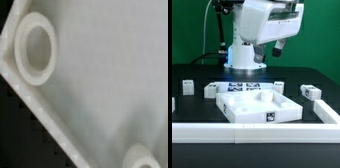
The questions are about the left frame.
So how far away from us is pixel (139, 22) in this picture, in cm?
~21.5 centimetres
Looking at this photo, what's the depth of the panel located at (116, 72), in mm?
~217 millimetres
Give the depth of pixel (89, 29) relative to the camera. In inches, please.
~8.4 inches
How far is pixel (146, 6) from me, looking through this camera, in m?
~0.214 metres
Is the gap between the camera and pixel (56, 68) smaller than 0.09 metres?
nope
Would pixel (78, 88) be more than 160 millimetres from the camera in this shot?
yep
